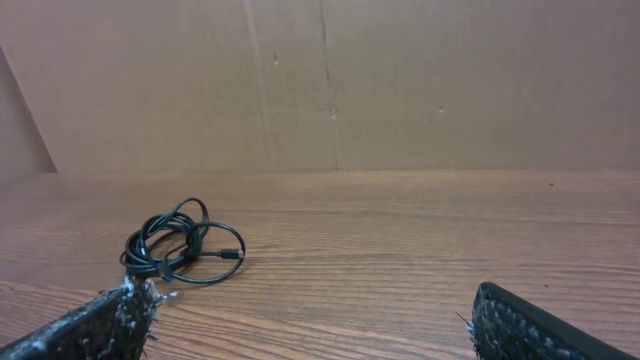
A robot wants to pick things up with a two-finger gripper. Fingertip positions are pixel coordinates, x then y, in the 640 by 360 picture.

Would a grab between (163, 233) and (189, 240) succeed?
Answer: No

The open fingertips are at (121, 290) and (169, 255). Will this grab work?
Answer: Yes

